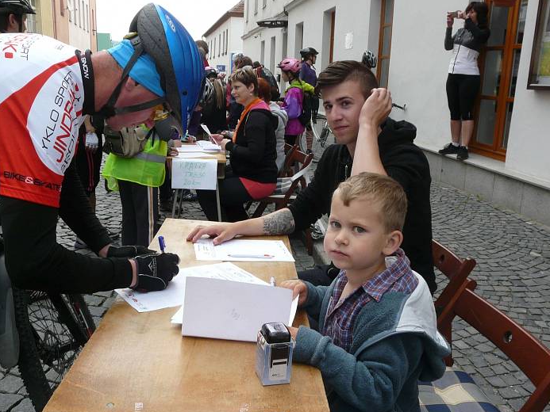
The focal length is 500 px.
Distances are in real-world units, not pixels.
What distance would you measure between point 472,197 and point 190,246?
16.2ft

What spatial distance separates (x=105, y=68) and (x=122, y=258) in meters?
0.61

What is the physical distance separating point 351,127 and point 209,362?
1.36 metres

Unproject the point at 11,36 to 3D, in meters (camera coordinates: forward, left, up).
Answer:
(1.43, 0.76, 0.49)

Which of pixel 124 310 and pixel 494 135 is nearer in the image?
pixel 124 310

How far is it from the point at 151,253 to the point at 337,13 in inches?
476

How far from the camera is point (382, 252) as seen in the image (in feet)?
4.98

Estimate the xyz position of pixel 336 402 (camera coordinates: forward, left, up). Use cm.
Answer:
(152, -18, -59)

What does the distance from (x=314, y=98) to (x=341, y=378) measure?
8.39m

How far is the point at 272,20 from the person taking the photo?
19.9m

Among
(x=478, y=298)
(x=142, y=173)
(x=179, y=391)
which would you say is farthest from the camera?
(x=142, y=173)

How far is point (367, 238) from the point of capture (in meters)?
1.49

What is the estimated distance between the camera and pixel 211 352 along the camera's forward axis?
4.54 feet

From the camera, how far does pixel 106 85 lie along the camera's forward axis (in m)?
1.50

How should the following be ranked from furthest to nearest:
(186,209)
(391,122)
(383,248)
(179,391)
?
(186,209)
(391,122)
(383,248)
(179,391)

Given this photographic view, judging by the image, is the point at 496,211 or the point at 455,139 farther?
the point at 455,139

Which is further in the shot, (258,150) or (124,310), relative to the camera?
(258,150)

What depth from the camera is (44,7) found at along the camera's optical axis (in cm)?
2222

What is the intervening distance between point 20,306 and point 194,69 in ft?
3.56

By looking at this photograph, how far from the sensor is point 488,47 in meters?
6.55

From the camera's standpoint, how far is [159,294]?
1.70 metres

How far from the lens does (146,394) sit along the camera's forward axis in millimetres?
1182

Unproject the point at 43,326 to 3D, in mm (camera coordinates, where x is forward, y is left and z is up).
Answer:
(2109, 971, -504)
